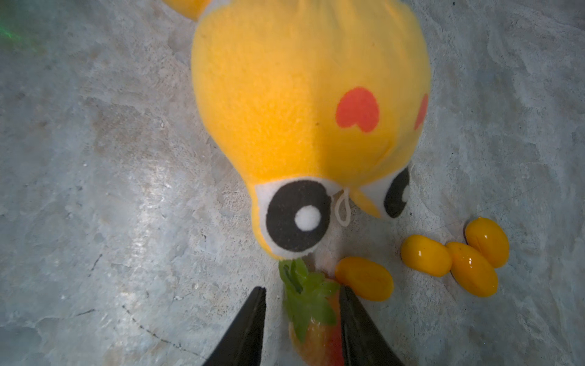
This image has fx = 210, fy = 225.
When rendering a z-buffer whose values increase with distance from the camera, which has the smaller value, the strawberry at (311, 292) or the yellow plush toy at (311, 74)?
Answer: The yellow plush toy
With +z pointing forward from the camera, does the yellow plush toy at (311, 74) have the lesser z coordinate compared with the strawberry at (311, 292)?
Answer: Yes
